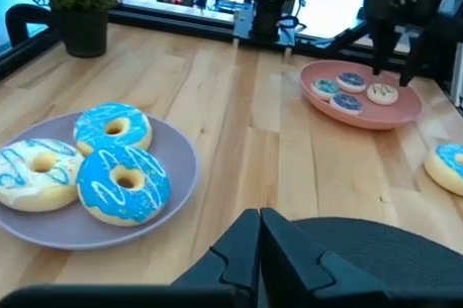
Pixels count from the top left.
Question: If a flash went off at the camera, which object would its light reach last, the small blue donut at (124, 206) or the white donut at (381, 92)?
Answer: the white donut

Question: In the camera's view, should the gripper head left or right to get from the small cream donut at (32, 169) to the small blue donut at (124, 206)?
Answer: right

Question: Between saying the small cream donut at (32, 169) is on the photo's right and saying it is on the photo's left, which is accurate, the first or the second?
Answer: the second

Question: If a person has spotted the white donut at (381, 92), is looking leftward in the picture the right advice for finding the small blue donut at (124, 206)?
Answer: yes

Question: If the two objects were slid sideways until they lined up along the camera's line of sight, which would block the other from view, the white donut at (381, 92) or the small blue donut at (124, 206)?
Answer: the small blue donut

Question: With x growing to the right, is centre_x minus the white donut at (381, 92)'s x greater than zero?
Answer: no

